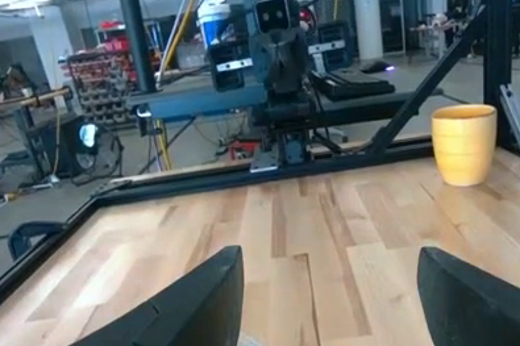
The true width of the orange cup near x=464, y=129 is 0.084m.
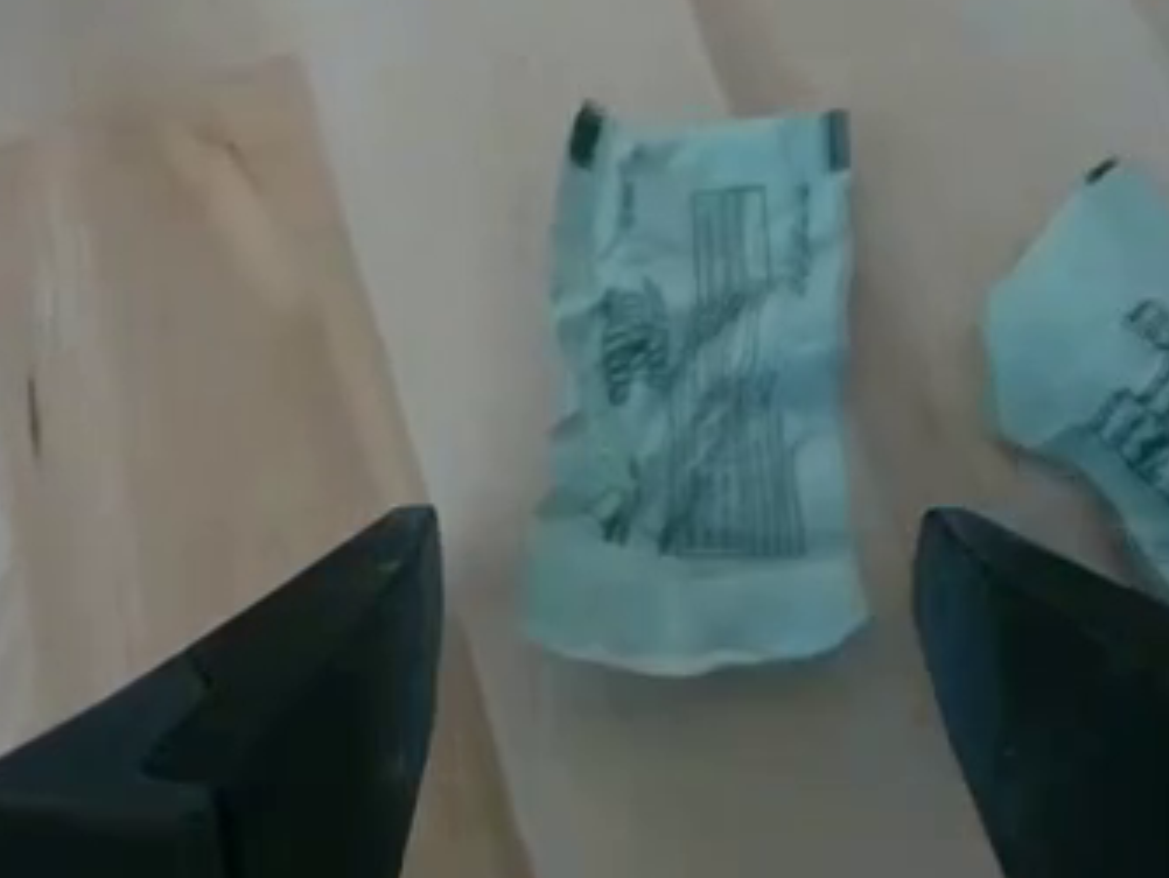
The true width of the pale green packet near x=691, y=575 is 0.028m.
